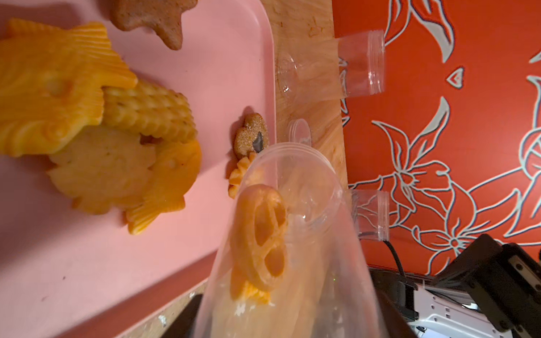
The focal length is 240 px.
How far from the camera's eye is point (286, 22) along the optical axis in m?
0.322

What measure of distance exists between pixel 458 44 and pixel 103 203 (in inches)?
27.16

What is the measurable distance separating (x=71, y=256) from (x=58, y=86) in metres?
0.070

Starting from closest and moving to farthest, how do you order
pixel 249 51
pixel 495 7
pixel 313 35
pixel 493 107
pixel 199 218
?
pixel 199 218
pixel 249 51
pixel 313 35
pixel 495 7
pixel 493 107

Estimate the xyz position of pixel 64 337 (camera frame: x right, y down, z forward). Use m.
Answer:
(-0.090, 0.069, 0.112)

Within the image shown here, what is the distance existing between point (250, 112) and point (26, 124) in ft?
0.560

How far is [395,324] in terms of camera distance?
0.239ft

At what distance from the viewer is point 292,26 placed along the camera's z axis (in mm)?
339

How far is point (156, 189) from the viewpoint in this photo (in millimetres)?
133

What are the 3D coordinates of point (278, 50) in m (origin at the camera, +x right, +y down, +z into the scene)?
(0.010, -0.138, 0.301)

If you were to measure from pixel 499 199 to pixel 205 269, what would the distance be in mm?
754

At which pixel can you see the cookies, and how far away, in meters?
(27, 90), 0.086 meters

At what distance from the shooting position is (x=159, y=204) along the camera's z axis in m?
0.138

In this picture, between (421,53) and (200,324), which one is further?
(421,53)

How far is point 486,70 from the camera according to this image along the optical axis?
0.506 m

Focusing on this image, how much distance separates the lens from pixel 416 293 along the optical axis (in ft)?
1.490

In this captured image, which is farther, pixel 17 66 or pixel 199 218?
pixel 199 218

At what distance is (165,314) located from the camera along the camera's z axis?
6.32 inches
